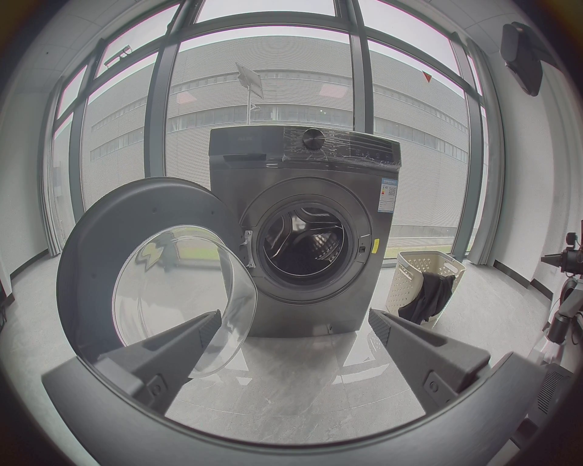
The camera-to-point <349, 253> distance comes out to 52.4 cm.
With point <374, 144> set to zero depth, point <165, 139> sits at 48.6 cm.
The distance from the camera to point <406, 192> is 109.5 cm.
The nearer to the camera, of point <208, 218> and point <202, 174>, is point <208, 218>.
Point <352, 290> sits 57.0 cm from the camera.
